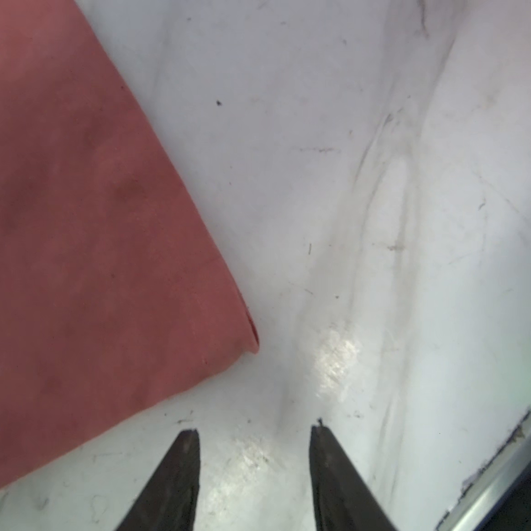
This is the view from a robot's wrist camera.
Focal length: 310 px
### How far away from the fingertips is the red cloth at (32, 299) (metres)? Just the number.
0.100

### Report the distance the marble at (437, 162) lies ahead of the fingertips along the gripper's heading. Measure in metres. Just the number.
0.068

### Relative to where the hand is now, is the marble at (437, 162) left or right?
right

### Vertically, in the tool's frame, how far is it from the tool tip's line to the marble at (437, 162) (metres)?
up by 0.069

